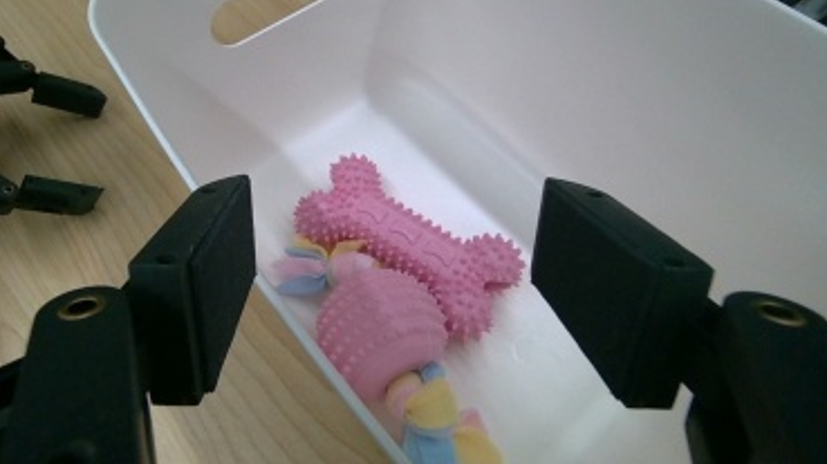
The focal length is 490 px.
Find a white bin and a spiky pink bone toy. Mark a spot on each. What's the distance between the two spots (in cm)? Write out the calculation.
White bin: pixel (523, 54), depth ≈ 25.7 cm
Spiky pink bone toy: pixel (474, 267), depth ≈ 23.7 cm
Difference across the image ≈ 11.4 cm
Depth difference = 25.7 - 23.7 = 2.0 cm
Total distance = √(difference across the image² + depth difference²) = √(11.4² + 2.0²) = 11.6 cm
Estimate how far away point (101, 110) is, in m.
0.337
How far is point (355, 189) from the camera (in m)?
0.262
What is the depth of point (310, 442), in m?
0.232
